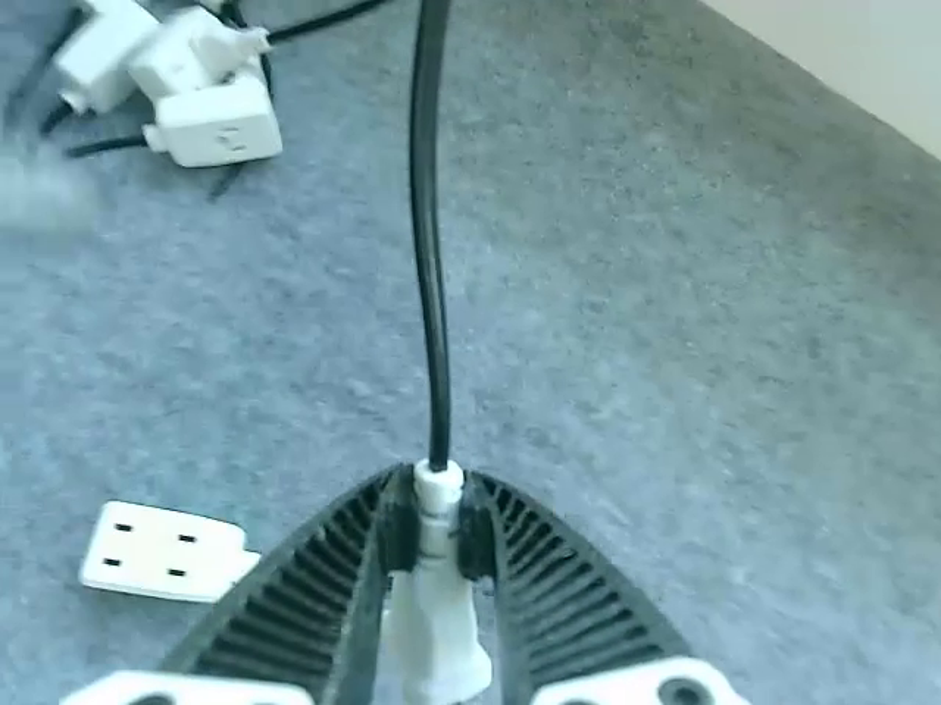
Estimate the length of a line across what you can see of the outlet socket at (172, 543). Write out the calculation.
Physical size ≈ 2.9 cm
Edge pixels: (163, 598), (178, 512)
Size in pixels = sqrt((178 - 163)^2 + (598 - 512)^2) = 87 px
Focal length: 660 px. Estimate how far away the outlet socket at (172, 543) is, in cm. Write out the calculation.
Depth = focal length * physical size / size in pixels = 660 * 2.9 / 87 = 22.0 cm
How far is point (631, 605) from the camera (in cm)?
8.9
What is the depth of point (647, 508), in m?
0.283
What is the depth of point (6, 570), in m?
0.243
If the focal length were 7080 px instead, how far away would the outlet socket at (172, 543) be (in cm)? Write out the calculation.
Depth = focal length * physical size / size in pixels = 7080 * 2.9 / 87 = 236.0 cm
